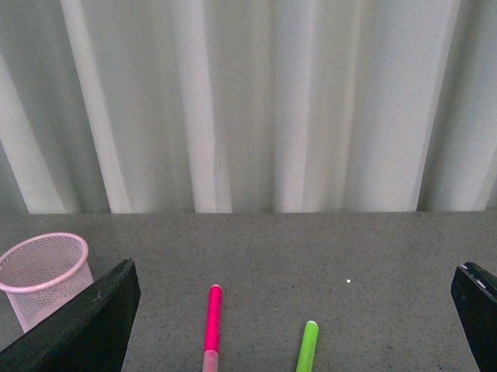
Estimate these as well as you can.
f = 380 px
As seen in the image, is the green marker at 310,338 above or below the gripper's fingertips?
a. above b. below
b
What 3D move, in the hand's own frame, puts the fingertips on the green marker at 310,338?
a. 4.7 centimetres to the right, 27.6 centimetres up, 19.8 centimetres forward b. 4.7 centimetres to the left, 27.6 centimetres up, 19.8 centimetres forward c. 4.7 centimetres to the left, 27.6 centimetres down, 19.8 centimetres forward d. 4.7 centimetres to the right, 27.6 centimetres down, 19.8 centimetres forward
d
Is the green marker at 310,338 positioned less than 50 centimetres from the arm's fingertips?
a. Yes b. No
a
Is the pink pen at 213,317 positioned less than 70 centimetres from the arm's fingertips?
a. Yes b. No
a
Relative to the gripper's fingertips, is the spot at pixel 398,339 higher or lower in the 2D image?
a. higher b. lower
b
